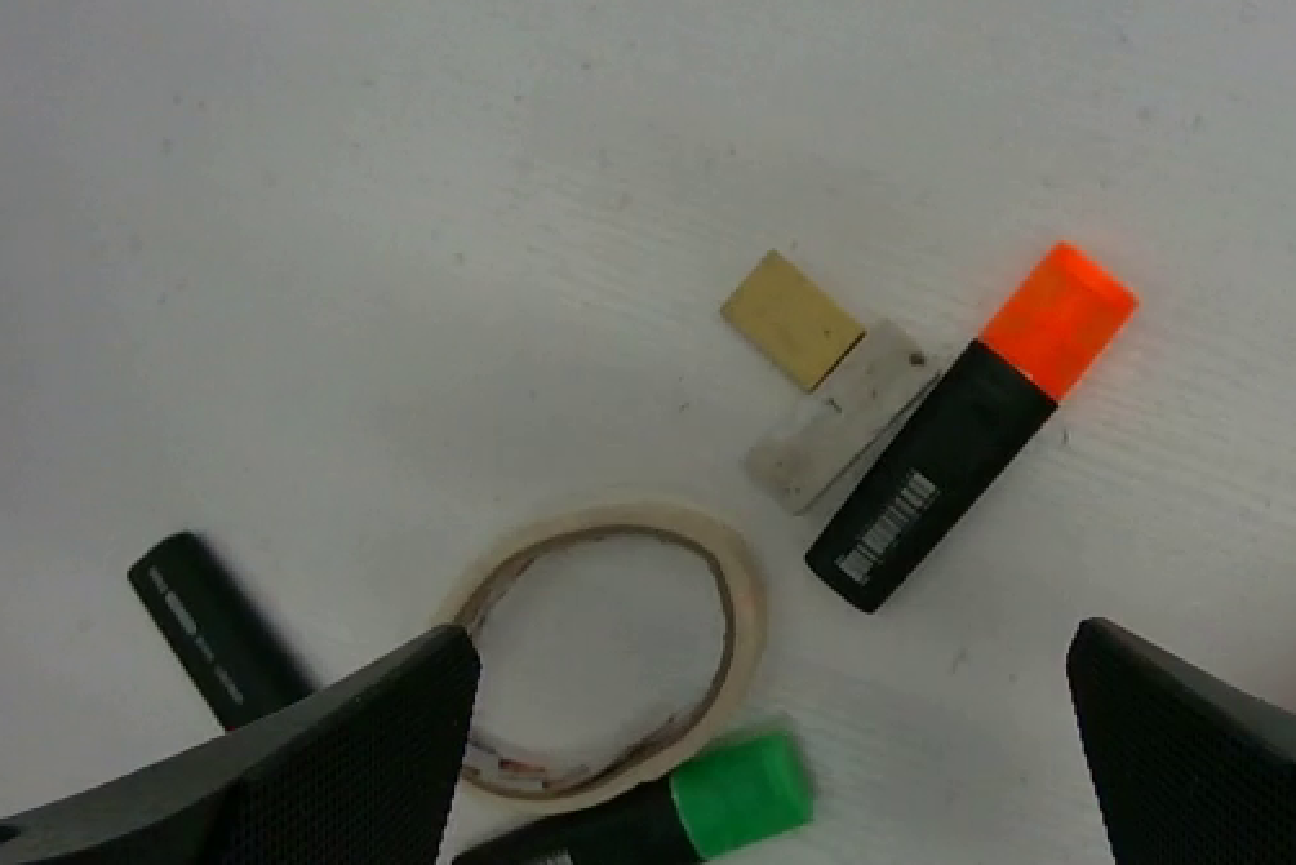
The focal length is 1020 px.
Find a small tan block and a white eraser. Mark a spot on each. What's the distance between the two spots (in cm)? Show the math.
Small tan block: pixel (788, 318), depth ≈ 26.3 cm
White eraser: pixel (884, 373), depth ≈ 26.1 cm
Gap across the image ≈ 2.8 cm
Depth gap = 26.3 − 26.1 = 0.2 cm
Distance = √(gap across the image² + depth gap²) = √(2.8² + 0.2²) = 2.8 cm
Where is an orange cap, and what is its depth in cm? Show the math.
Location: (1052, 331)
Opposite edges: (1017, 371), (1100, 269)
Span in the image = √((1100 − 1017)² + (371 − 269)²) = 132 px
Actual span ≈ 3.2 cm
Depth = focal length × actual span ÷ span in the image = 1020 × 3.2 ÷ 132 = 24.7 cm
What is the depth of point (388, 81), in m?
0.286
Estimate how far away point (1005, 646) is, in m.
0.272
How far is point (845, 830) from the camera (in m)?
0.281
